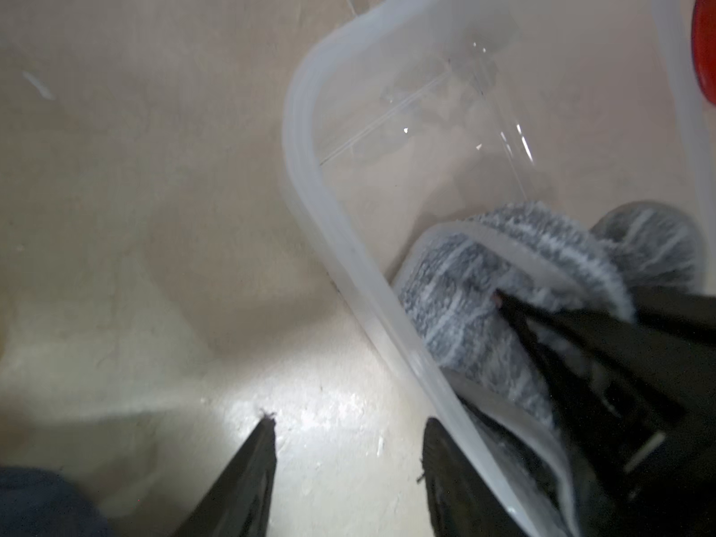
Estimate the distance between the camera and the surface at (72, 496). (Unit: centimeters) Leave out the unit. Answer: 10.2
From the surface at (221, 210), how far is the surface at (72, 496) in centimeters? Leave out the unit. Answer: 10.5
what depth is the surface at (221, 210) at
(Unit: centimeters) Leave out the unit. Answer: 11.4
